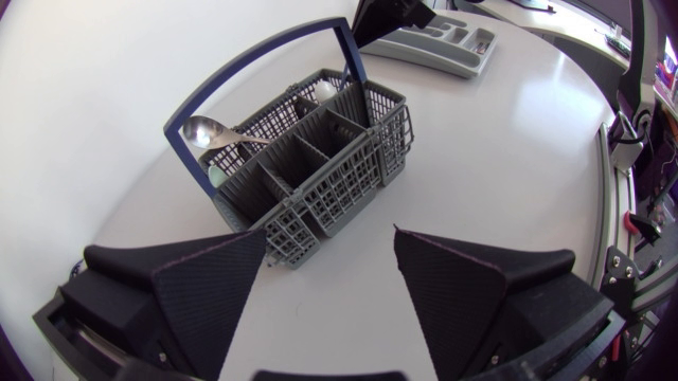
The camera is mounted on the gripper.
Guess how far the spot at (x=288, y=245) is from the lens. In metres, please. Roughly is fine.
about 0.23m
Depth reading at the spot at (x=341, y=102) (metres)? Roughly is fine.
about 0.28m
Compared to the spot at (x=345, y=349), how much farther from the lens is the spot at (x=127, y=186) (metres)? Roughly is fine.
about 0.30m
